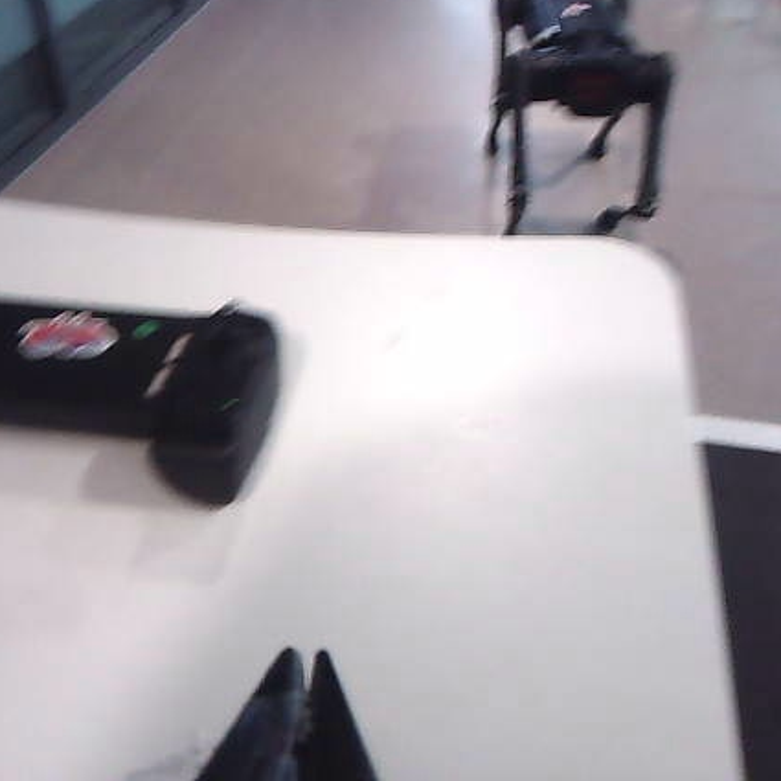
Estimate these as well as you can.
What depth would a depth sensor at the camera report for the red-and-white cartoon sticker located at (70, 335)?
A. 42.9 cm
B. 92.0 cm
C. 62.8 cm
Answer:
A
how long is the red-and-white cartoon sticker located at (70, 335) actually, not in the image
A. 1.5 cm
B. 2.7 cm
C. 0.8 cm
D. 4.9 cm
Answer:
D
